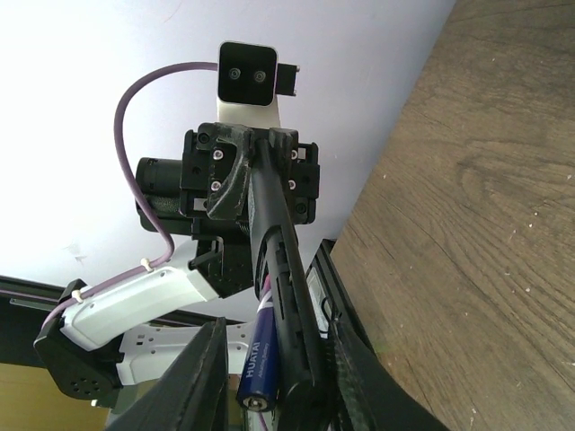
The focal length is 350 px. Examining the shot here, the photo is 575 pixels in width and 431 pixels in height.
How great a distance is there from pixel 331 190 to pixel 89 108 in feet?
1.573

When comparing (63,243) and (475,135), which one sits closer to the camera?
(475,135)

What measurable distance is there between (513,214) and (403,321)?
7.75 inches

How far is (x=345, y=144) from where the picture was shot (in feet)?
2.317

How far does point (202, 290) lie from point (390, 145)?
0.423 meters

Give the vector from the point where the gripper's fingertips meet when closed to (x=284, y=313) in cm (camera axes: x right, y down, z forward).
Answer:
(-0.2, -0.7, 0.1)

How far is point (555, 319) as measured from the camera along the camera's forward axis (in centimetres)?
29.0

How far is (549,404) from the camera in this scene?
0.913 ft

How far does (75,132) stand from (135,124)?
10.3cm

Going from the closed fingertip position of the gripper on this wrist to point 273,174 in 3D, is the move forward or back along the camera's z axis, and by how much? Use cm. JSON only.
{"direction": "forward", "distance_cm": 7.5}

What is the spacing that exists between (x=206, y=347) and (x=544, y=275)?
0.338 meters

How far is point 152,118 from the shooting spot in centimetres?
61.8

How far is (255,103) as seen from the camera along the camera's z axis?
0.263 m

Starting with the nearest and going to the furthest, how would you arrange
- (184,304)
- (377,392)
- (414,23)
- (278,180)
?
1. (377,392)
2. (278,180)
3. (184,304)
4. (414,23)

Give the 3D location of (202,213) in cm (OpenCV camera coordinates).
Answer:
(-6.3, -0.2, 26.7)

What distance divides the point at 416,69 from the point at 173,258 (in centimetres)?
55.6

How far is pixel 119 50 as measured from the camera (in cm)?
56.1

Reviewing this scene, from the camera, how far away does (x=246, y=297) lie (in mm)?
849

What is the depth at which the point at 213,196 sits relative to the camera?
234 mm

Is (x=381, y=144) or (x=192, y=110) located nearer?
(x=192, y=110)

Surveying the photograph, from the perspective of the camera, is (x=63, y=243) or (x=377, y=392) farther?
(x=63, y=243)

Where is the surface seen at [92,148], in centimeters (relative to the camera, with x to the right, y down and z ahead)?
(-35.0, -12.1, 62.8)

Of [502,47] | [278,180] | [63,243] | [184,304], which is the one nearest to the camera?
[278,180]

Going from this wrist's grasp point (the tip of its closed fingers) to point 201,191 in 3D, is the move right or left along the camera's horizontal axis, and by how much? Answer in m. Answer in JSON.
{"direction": "left", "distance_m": 0.064}

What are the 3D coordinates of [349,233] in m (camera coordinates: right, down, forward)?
(0.125, 0.034, 0.682)

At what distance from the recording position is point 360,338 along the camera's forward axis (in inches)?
21.73

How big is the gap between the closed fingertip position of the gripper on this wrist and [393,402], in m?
0.042
